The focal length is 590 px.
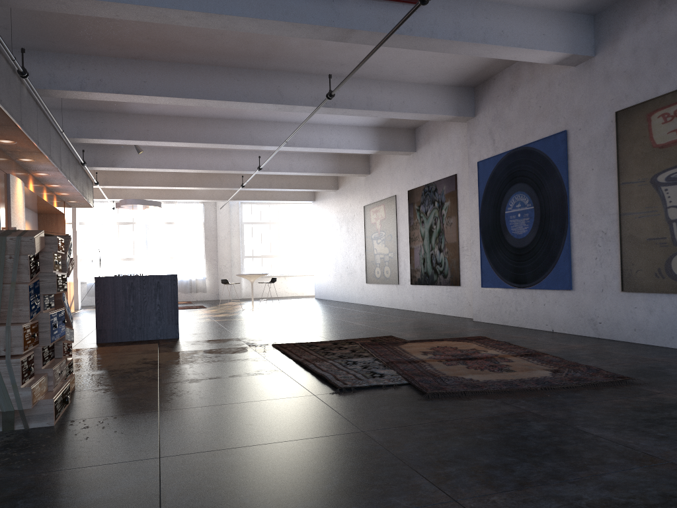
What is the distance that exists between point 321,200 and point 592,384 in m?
16.2

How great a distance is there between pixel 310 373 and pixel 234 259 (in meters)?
17.9

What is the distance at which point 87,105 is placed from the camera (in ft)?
33.6

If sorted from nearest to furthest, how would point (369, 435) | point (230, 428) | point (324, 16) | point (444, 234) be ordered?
point (369, 435), point (230, 428), point (324, 16), point (444, 234)

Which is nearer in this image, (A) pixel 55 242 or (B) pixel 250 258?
(A) pixel 55 242

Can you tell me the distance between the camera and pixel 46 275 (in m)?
4.11

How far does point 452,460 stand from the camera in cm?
281

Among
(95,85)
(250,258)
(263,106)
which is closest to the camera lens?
(95,85)

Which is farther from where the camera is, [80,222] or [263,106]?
[80,222]

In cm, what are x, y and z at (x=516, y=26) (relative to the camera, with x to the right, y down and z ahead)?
(179, -281, 683)

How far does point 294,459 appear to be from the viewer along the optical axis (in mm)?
2893

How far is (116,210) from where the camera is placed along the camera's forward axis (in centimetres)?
2136

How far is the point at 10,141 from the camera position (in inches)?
293

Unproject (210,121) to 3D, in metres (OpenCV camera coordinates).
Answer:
(-2.95, -2.80, 11.29)

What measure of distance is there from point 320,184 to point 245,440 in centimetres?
1519

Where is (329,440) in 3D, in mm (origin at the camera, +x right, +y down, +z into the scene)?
(-184, 949, 3205)

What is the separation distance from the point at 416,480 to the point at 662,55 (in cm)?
571

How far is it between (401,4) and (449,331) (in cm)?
449

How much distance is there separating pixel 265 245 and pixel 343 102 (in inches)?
579

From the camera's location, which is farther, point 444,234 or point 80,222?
point 80,222

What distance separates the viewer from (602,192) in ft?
23.4

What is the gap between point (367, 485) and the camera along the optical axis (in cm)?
251

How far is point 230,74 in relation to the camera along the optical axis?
858 cm
